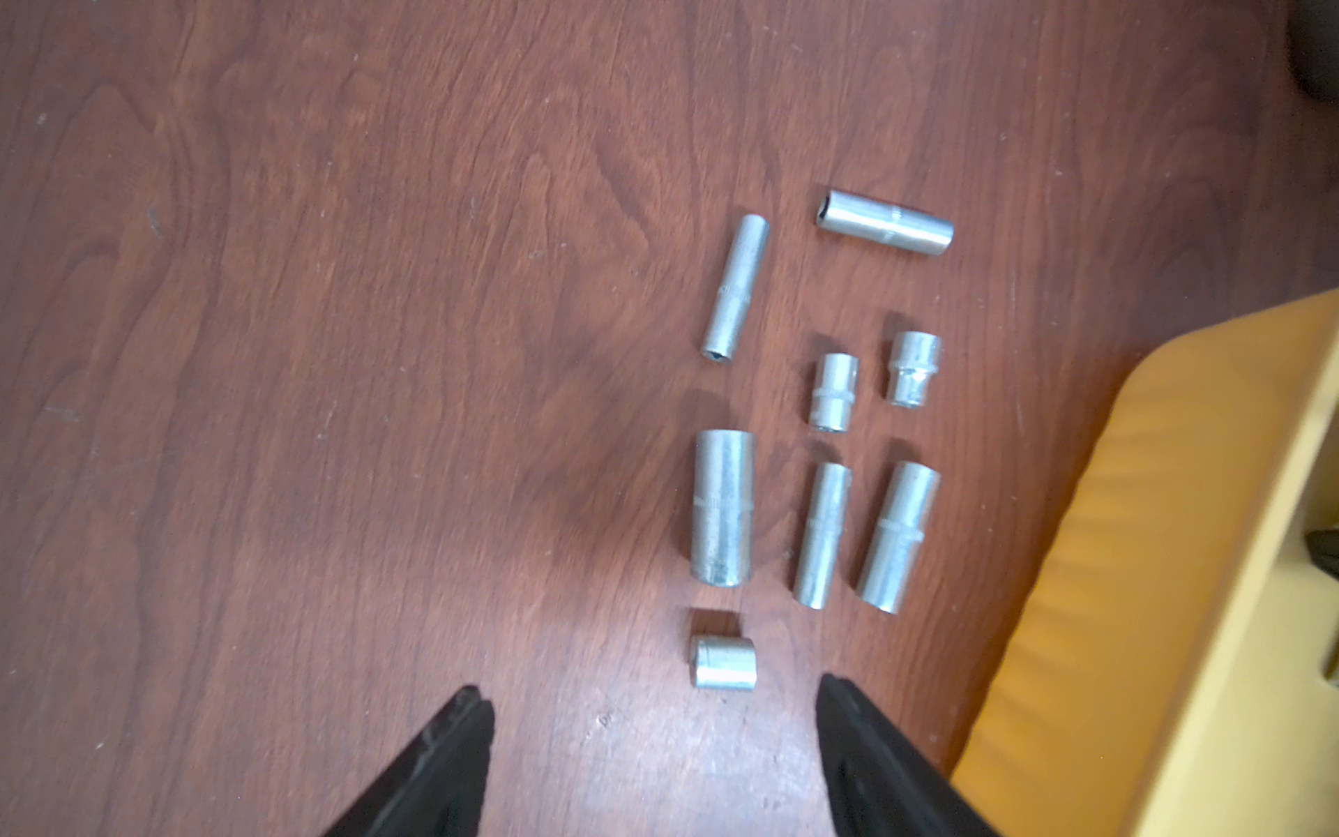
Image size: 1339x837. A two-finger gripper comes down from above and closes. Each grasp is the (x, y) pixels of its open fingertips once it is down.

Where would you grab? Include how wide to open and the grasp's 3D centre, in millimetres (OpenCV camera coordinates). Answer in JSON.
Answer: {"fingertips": [[870, 275], [885, 184]], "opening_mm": 33, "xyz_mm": [80, -68, 173]}

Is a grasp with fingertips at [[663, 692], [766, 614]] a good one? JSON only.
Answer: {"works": true}

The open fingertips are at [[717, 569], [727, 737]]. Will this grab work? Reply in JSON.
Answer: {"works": false, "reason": "blocked"}

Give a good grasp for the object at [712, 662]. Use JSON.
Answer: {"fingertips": [[666, 627], [771, 684]]}

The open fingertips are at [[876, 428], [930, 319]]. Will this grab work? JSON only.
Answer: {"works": true}

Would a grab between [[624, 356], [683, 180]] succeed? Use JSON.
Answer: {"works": false, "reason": "misses"}

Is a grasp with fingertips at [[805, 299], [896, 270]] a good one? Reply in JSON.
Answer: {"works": false, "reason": "misses"}

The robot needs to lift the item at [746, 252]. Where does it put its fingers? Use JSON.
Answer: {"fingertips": [[688, 276], [777, 309]]}

